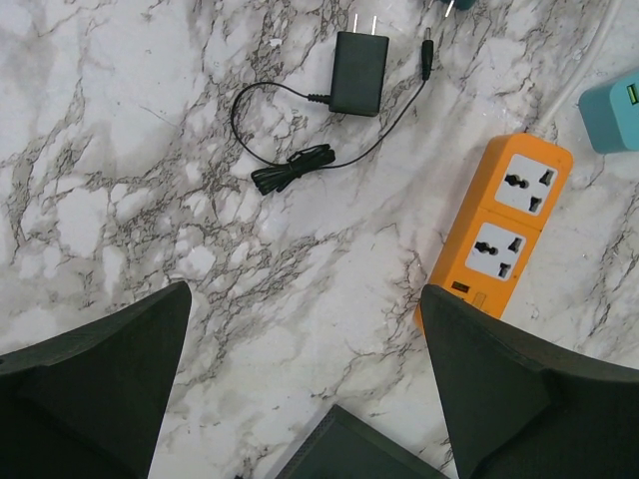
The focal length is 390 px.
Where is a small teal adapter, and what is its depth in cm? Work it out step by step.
Location: (609, 107)
Opposite edges: (609, 82), (609, 153)
Span in pixels = 153 - 82 = 71 px
Physical span ~ 4.8 cm
Depth = focal length * physical span / span in pixels = 390 * 4.8 / 71 = 26.4 cm
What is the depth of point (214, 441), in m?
0.338
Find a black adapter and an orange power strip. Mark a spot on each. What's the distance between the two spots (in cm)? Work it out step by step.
Black adapter: pixel (360, 52), depth ~ 25.6 cm
Orange power strip: pixel (522, 174), depth ~ 26.2 cm
Gap in the image plane ~ 13.5 cm
Depth gap = 26.2 - 25.6 = 0.6 cm
Straight-line distance = sqrt(gap in the image plane**2 + depth gap**2) = sqrt(13.5**2 + 0.6**2) = 13.5 cm
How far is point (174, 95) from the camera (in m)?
0.288
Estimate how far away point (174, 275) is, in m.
0.313
